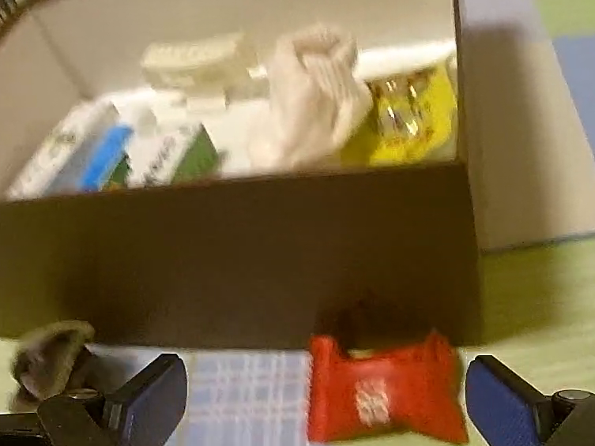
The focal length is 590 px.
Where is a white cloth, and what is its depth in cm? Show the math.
Pixel: (321, 103)
Edge pixels: (269, 92), (366, 114)
Size in the image = sqrt((366 - 269)^2 + (114 - 92)^2) = 99 px
Real size: about 5.7 cm
Depth = focal length * real size / size in the image = 590 * 5.7 / 99 = 34.0 cm
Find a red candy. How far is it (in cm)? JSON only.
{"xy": [400, 388], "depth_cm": 23.0}
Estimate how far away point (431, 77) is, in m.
0.35
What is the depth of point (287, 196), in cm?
19.2
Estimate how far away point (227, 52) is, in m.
0.39
